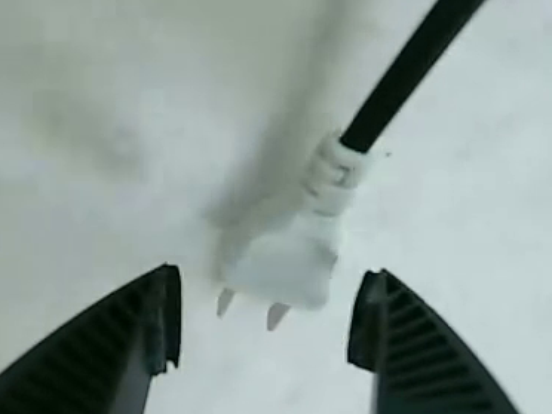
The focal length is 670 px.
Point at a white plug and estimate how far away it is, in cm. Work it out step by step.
Location: (281, 251)
Opposite edges: (247, 214), (339, 242)
Size in pixels = √((339 − 247)² + (242 − 214)²) = 96 px
Actual size ≈ 1.9 cm
Distance = focal length × actual size ÷ size in pixels = 670 × 1.9 ÷ 96 = 13.3 cm
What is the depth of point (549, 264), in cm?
13.7
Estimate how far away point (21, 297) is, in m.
0.155
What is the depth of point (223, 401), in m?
0.172
